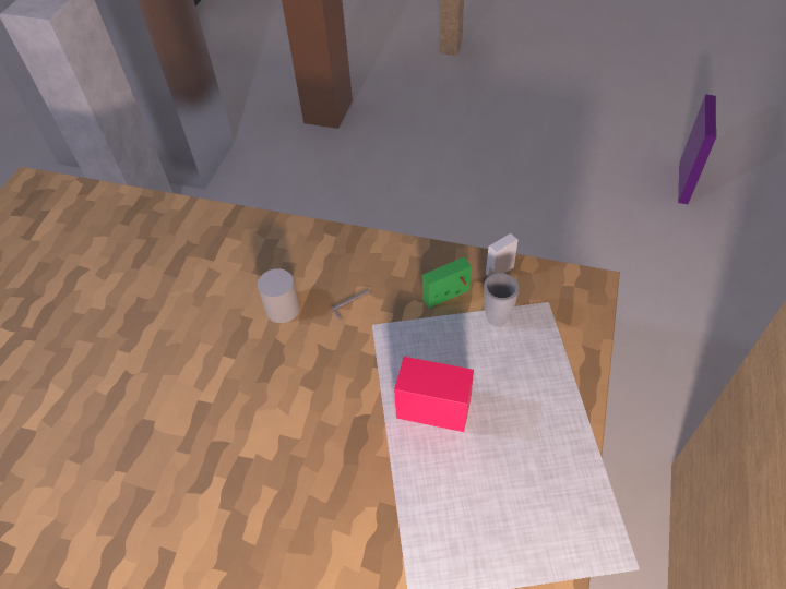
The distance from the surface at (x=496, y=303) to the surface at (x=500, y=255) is 113 mm.
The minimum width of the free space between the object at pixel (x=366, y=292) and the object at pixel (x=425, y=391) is 164 mm.
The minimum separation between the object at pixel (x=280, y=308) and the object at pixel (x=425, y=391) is 224 mm.
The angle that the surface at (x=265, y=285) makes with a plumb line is 89 degrees.
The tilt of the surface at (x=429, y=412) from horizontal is 90 degrees.
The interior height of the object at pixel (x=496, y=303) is 79 mm.
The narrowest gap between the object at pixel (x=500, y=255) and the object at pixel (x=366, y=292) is 200 mm.
